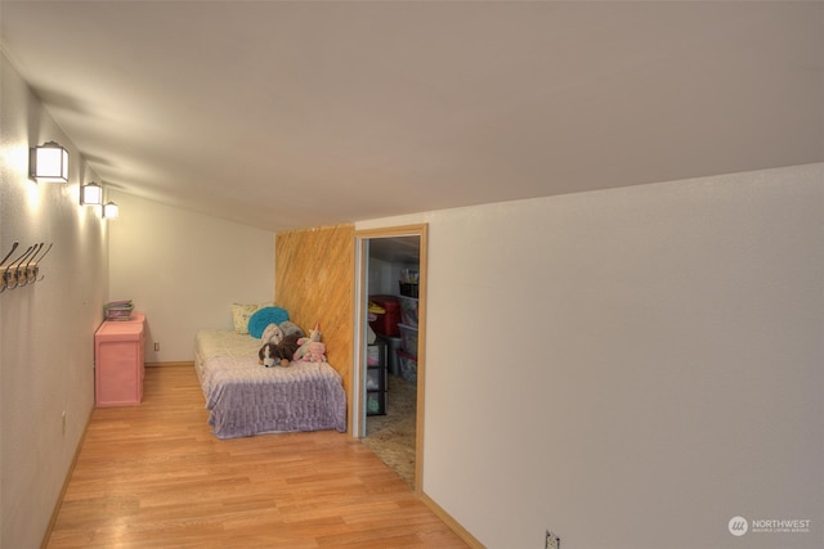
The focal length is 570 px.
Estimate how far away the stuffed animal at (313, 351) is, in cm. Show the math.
Edges: (297, 350), (325, 350)
True span ~ 28.1 cm
Span in pixels = 325 - 297 = 28 px
Distance = focal length * true span / span in pixels = 570 * 28.1 / 28 = 572.0 cm
